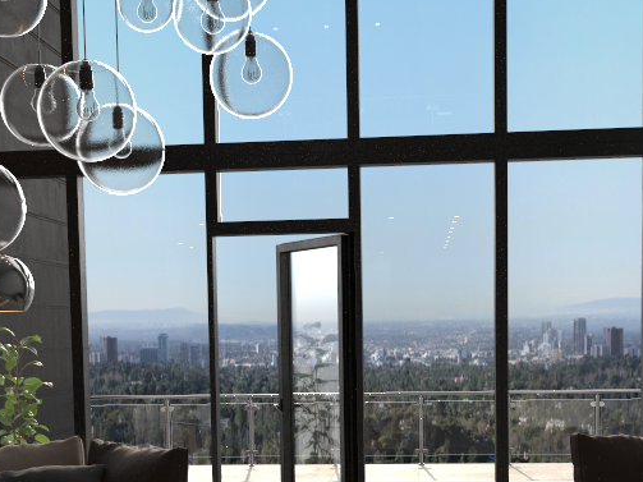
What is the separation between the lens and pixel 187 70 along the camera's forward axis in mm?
6983

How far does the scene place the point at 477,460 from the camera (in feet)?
21.9

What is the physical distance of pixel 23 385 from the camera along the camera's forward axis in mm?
6926

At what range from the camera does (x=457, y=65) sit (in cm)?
685

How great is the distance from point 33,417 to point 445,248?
276cm

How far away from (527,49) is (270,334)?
1807cm

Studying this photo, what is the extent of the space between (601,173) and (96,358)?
3.23m

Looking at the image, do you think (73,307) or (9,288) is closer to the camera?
(9,288)

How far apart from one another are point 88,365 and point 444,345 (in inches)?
86.5

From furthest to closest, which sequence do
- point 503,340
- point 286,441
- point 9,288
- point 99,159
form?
point 286,441, point 503,340, point 9,288, point 99,159

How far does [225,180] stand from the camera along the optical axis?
22.7ft

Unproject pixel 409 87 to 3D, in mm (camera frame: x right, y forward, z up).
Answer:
(519, 6864, 890)

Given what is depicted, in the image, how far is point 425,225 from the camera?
6.79 metres

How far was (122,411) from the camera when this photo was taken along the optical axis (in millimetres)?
6861

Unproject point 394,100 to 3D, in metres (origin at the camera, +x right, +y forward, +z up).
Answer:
(0.43, 6.86, 0.82)

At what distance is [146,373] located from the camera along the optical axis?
6.87 m

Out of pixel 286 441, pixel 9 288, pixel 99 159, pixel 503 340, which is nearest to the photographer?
pixel 99 159

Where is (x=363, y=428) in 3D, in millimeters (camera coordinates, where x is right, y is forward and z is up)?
(254, 6628, -1120)

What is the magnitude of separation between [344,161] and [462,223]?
0.79m

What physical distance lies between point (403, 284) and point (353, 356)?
0.52 meters

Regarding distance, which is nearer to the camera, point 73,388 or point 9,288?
point 9,288

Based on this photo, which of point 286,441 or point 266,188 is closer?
point 266,188

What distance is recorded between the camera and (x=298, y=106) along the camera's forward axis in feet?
22.7
